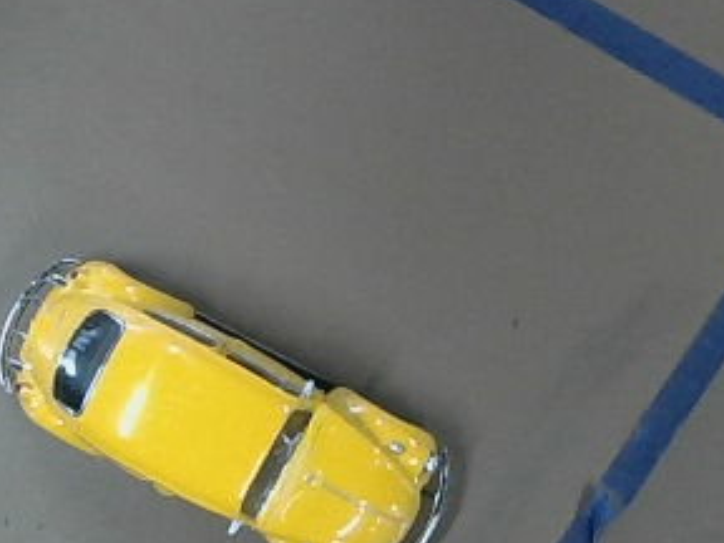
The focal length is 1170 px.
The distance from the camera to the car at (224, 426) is 28.9 centimetres.
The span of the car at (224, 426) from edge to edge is 4.5 centimetres.
